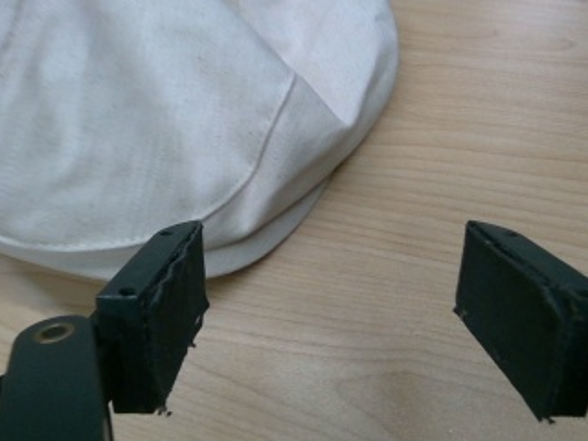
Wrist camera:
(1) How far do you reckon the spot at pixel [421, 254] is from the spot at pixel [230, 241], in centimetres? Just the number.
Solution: 7.5
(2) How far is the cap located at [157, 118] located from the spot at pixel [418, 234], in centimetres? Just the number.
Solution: 10.8
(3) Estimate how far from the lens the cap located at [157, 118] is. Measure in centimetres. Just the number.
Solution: 13.3
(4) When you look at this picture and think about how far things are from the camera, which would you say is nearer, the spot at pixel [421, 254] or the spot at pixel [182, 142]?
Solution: spot at pixel [182, 142]
